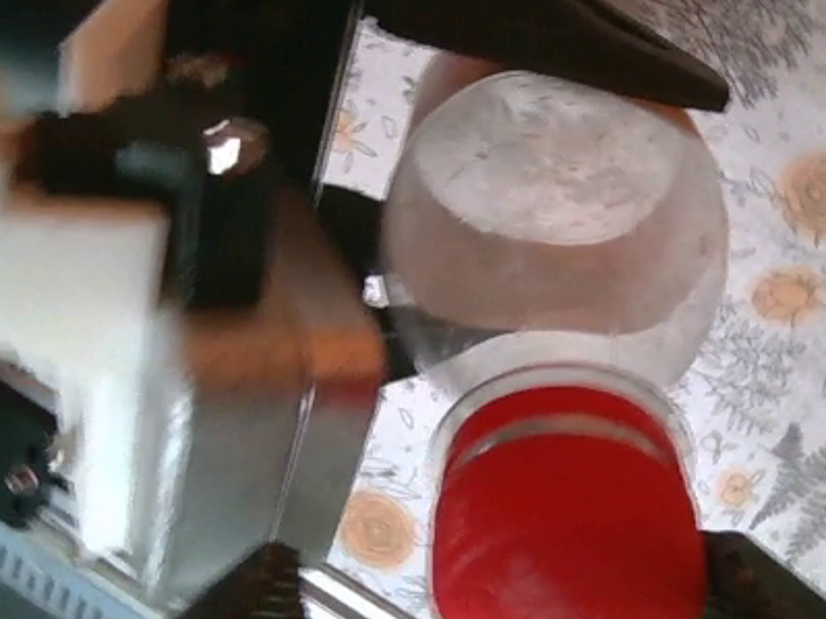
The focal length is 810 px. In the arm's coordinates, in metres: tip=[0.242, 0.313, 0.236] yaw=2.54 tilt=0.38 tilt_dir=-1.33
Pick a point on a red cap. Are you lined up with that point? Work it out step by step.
Red cap: pixel (562, 537)
Spot straight below the gripper: (500, 575)
Error right in the image ≈ 0.009 m
Error up in the image ≈ 0.010 m
Image right, in the arm's axes = (cos(yaw), sin(yaw)) = (cos(2.54), sin(2.54)) = (-0.824, 0.566)
Image up, in the arm's axes = (-sin(yaw), cos(yaw)) = (-0.566, -0.824)
Move = error right × image right + error up × image up = 0.009 × (-0.824, 0.566) + 0.010 × (-0.566, -0.824) = (-0.013, -0.003) m
Target = tip + move = (0.242, 0.313) + (-0.013, -0.003) = (0.229, 0.310) m
Distance to move = √((-0.013)² + (-0.003)²) = 0.013 m
Lined up (within 0.02 m)? 0.013 < 0.02, so yes
